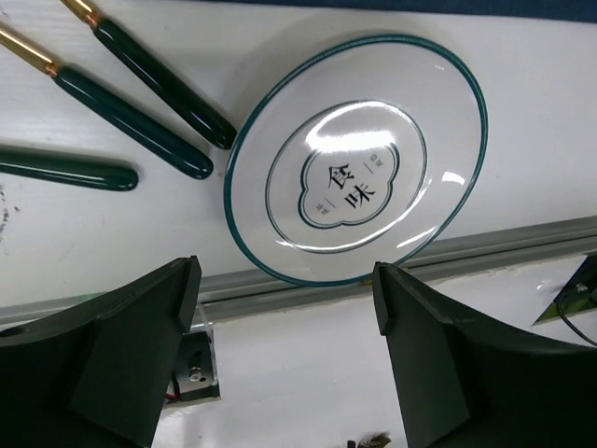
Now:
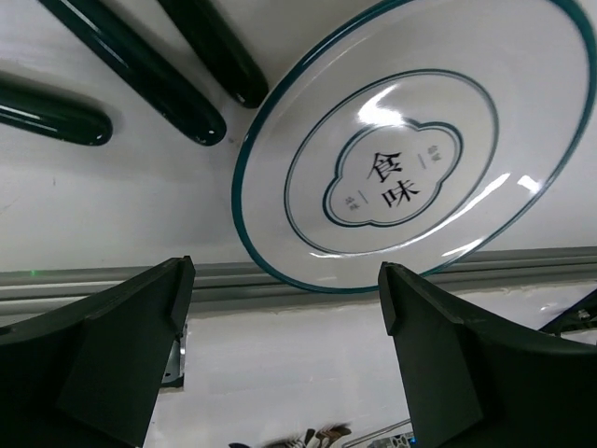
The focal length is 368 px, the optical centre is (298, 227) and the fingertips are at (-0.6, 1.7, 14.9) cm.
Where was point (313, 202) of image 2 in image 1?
[291, 212]
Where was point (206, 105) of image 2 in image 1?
[197, 152]
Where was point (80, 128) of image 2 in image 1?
[117, 180]
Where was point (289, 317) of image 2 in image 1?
[297, 315]
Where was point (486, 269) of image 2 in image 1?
[471, 256]
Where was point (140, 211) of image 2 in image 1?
[164, 236]
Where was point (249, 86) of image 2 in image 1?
[224, 135]
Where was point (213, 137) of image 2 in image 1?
[206, 173]
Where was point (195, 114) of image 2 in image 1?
[190, 159]
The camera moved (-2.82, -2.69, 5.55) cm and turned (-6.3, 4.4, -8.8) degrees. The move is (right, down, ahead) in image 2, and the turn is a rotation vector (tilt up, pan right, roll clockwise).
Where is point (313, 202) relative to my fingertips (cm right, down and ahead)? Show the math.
In image 1: (291, 212)
Lens distortion: small
With the camera's turn undone = (291, 212) rotated by (6.3, -4.4, 8.8) degrees = (268, 168)
Disparity in x = 268 - 313 = -45 px
Pixels from centre = 268 - 298 = -30 px
Depth = (focal length × move right - pixels from centre × move ahead) / disparity = (368 × (-2.82) - (-30) × 5.55) / (-45) = (-1037.76 - (-166.5)) / (-45) = -871.26 / (-45) = 19.4 cm
Right of the camera = (x - centre x) × depth / focal length = (313 - 298) × 19.4 / 368 = 0.8 cm
Down from the camera = (y - centre y) × depth / focal length = (202 - 227) × 19.4 / 368 = -1.3 cm
Offset = (right, down, depth) - fingertips = (0.8, -1.3, 19.4) - (-0.6, 1.7, 14.9) = (1.4, -3.0, 4.5) cm
Between the fingers? no
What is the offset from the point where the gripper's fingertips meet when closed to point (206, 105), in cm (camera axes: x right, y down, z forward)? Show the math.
In image 1: (197, 152)
Lens distortion: small
With the camera's turn undone = (197, 152) rotated by (6.3, -4.4, 8.8) degrees = (179, 89)
Disparity in x = 179 - 206 = -27 px
Pixels from centre = 179 - 298 = -119 px
Depth = (focal length × move right - pixels from centre × move ahead) / disparity = (368 × (-2.82) - (-119) × 5.55) / (-27) = (-1037.76 - (-660.45)) / (-27) = -377.31 / (-27) = 14.0 cm
Right of the camera = (x - centre x) × depth / focal length = (206 - 298) × 14.0 / 368 = -3.5 cm
Down from the camera = (y - centre y) × depth / focal length = (105 - 227) × 14.0 / 368 = -4.6 cm
Offset = (right, down, depth) - fingertips = (-3.5, -4.6, 14.0) - (-0.6, 1.7, 14.9) = (-2.9, -6.3, -0.9) cm
Between the fingers? no
